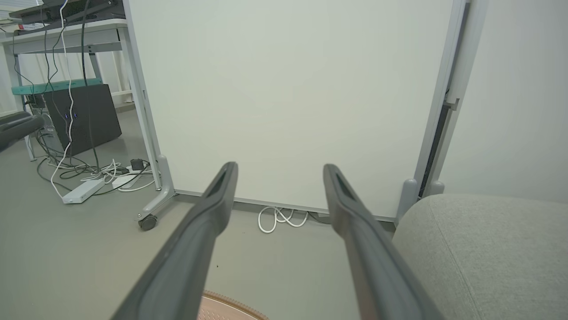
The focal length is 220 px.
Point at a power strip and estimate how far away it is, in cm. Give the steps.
Location: (83, 191)
Endpoints: (66, 203), (103, 178)
Apparent size = sqrt((103 - 66)^2 + (203 - 178)^2) = 45 px
Physical size ≈ 21.2 cm
Distance from the camera = focal length * physical size / apparent size = 220 * 21.2 / 45 = 103.6 cm
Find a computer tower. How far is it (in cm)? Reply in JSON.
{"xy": [82, 117], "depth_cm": 157.5}
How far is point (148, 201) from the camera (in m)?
1.059
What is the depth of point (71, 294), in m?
0.611
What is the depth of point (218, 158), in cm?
86.9
